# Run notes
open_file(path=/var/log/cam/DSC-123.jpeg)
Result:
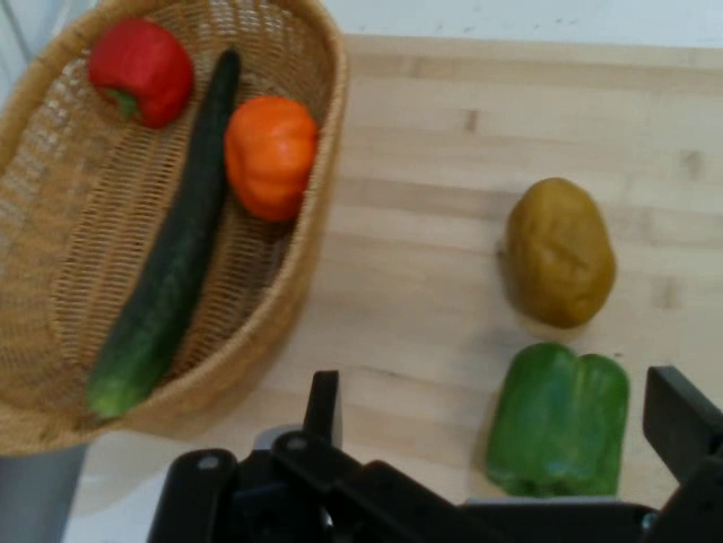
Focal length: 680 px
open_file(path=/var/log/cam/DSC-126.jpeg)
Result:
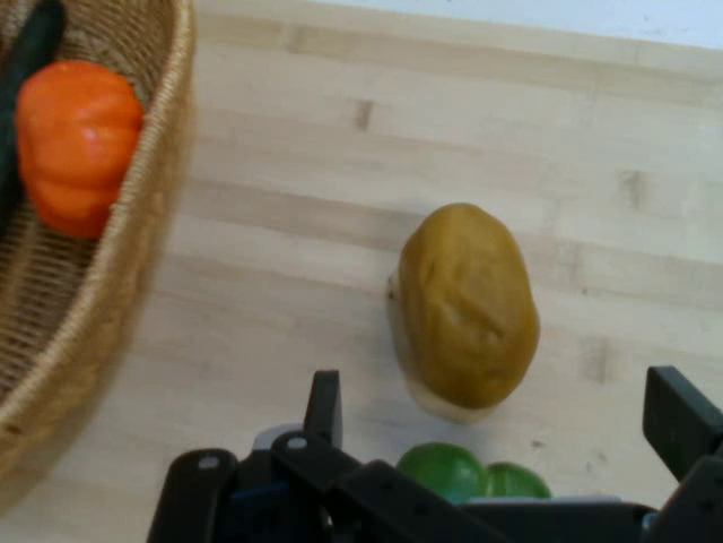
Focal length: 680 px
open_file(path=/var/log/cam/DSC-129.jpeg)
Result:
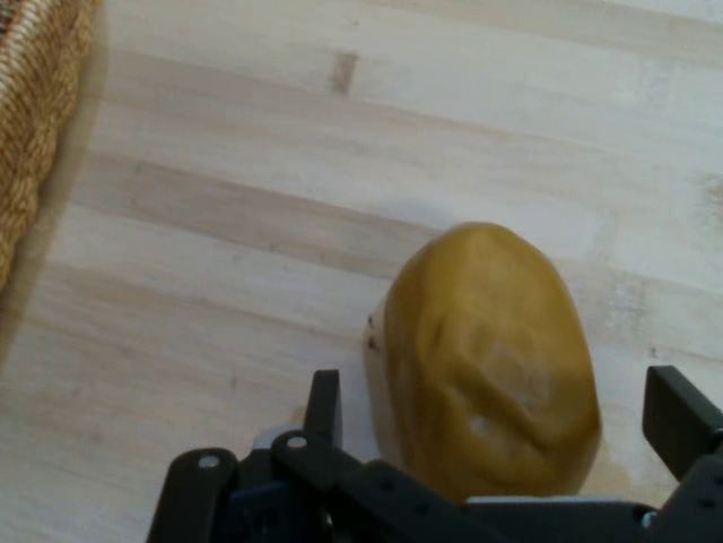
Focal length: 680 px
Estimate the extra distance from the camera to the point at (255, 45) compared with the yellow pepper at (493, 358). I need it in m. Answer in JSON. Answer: {"answer_m": 0.112}
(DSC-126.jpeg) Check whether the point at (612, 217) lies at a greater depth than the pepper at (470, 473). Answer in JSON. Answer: {"answer": true}
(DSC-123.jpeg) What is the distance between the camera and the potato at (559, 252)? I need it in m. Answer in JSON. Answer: {"answer_m": 0.390}
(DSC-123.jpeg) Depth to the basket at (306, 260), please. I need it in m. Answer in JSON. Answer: {"answer_m": 0.427}
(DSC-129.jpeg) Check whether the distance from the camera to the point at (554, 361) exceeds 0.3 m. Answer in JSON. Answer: {"answer": false}
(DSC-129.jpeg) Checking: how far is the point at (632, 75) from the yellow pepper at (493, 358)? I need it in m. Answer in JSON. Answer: {"answer_m": 0.159}
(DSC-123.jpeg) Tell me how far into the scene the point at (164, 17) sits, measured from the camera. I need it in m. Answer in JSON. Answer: {"answer_m": 0.565}
